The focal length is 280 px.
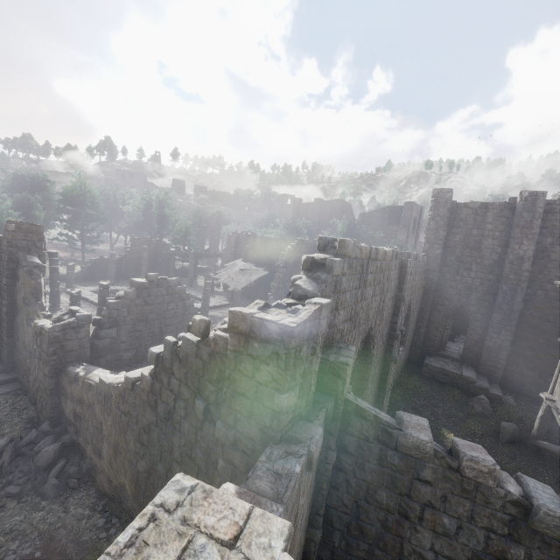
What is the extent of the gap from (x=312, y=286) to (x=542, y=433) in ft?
50.8

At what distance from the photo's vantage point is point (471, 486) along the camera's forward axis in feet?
18.2

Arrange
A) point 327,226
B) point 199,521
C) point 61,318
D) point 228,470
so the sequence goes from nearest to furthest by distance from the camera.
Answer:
point 199,521 < point 228,470 < point 61,318 < point 327,226

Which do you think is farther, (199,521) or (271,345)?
(271,345)

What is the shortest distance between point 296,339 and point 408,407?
14683mm

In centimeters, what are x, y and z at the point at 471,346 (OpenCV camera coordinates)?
(1359, 476, 1991)

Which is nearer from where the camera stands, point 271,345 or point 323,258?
point 271,345

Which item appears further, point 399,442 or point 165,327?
point 165,327

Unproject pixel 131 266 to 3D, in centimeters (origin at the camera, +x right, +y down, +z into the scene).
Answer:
(-1712, -157, 3231)

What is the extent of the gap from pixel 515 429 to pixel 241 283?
19301mm

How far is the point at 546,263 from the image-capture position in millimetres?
17562

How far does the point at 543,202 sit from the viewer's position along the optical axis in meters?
17.2

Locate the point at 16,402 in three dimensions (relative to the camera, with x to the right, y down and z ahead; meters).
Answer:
(-11.62, 5.37, 12.33)

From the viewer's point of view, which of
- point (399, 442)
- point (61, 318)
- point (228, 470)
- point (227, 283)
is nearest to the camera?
point (228, 470)

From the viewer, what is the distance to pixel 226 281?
949 inches

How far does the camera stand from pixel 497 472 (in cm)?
539

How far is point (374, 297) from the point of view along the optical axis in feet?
31.0

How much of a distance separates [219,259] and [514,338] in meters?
50.9

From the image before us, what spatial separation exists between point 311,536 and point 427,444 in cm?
354

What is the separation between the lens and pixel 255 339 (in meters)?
4.65

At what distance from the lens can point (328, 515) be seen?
21.8 ft

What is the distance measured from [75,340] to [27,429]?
412 cm

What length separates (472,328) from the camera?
780 inches
